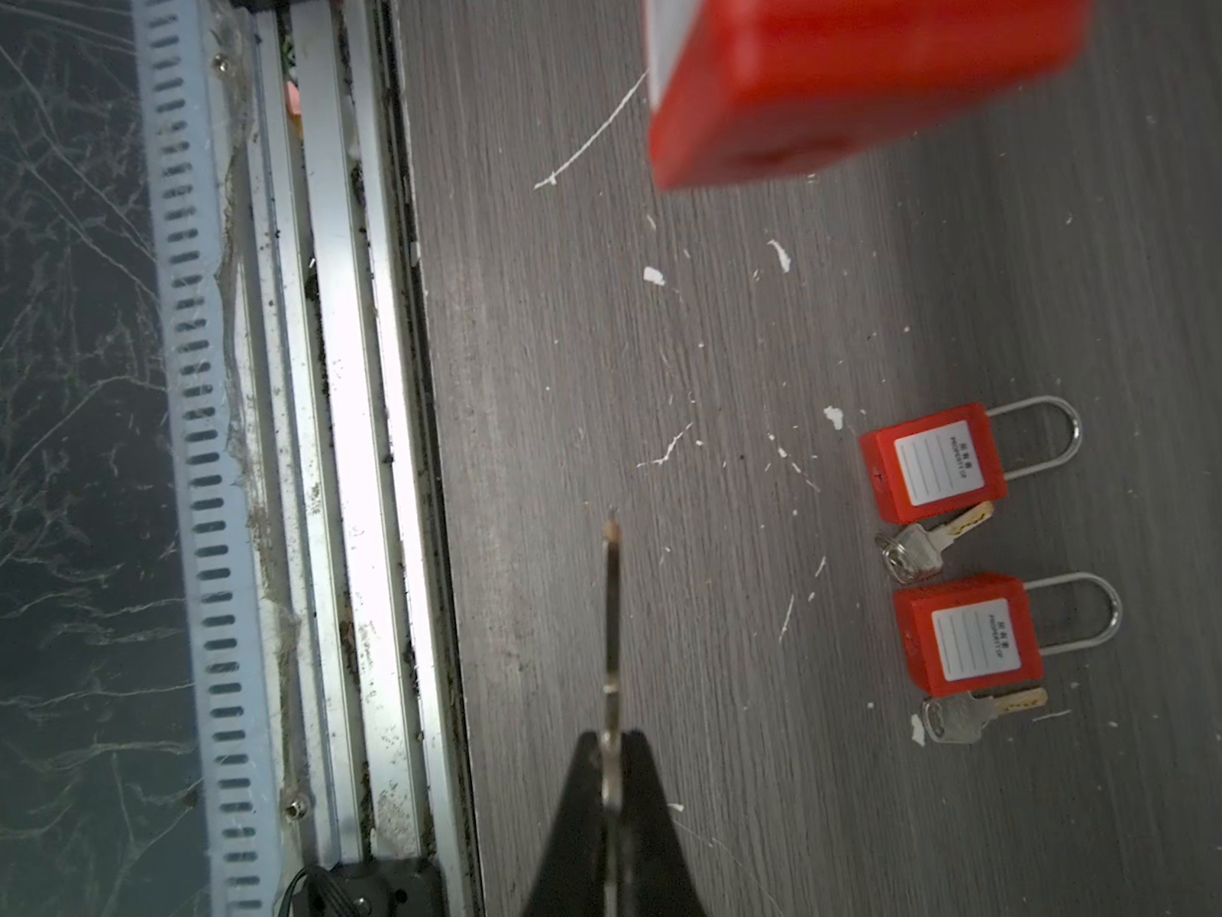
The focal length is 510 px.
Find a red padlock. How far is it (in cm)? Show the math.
Position in the image: (935, 469)
Opposite edges: (963, 407), (988, 499)
Apparent span = sqrt((988 - 963)^2 + (499 - 407)^2) = 95 px
Physical span: about 3.8 cm
Depth = focal length * physical span / apparent span = 510 * 3.8 / 95 = 20.4 cm
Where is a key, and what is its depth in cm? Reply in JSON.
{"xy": [956, 717], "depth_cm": 22.7}
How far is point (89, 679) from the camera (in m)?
0.264
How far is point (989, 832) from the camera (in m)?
0.227
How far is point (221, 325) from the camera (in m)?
0.264
